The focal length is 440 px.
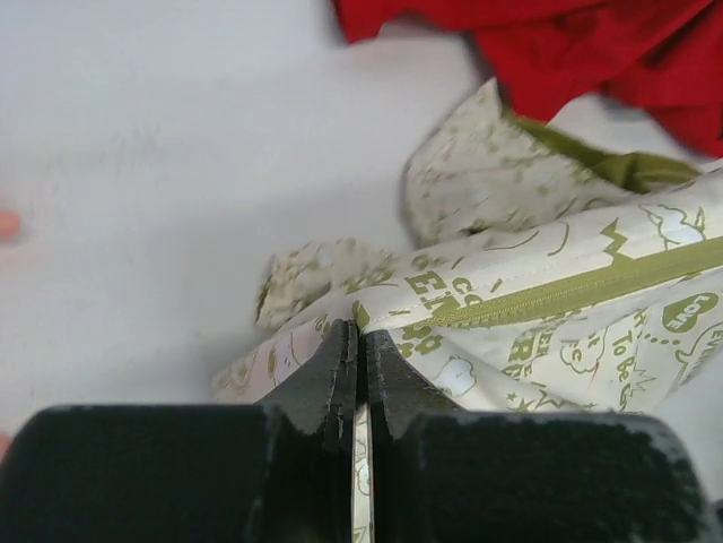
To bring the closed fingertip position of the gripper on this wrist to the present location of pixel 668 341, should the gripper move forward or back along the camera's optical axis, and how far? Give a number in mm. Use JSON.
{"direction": "forward", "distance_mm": 91}

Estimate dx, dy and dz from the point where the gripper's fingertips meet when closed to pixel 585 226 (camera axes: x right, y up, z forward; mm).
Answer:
(84, 37, 17)

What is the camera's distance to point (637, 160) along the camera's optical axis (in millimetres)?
414

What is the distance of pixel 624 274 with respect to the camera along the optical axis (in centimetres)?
15.9

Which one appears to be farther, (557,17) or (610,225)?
(557,17)

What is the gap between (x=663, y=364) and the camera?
0.249 m

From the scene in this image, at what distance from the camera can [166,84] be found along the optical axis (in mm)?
441

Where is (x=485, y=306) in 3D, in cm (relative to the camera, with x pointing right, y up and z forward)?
(4.1, -1.0, 14.6)

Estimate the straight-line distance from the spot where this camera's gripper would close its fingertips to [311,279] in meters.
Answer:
0.241

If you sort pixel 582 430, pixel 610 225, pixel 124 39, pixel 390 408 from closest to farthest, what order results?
pixel 582 430
pixel 390 408
pixel 610 225
pixel 124 39

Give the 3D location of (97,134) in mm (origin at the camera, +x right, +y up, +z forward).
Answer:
(-250, 134, 414)

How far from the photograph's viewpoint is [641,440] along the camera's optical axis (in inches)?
1.24

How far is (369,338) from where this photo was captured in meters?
0.122

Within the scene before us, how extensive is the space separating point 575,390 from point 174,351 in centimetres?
31.4

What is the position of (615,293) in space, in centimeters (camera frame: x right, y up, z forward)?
(9.2, -0.6, 16.0)

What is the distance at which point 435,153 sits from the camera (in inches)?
17.55

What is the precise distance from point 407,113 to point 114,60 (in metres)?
0.302

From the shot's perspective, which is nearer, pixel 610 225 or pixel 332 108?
pixel 610 225

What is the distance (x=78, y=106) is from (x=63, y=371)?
0.811 feet

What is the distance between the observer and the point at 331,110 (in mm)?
470

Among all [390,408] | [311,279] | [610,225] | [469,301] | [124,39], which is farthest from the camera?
[124,39]

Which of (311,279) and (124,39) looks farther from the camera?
(124,39)

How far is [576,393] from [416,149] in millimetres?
327

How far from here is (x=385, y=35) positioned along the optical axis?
1.663 ft

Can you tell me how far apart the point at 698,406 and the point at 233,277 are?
1.659ft

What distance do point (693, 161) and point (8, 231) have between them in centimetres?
73.9

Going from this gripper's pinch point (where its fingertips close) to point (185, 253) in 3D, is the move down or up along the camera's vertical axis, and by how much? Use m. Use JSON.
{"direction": "up", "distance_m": 0.038}
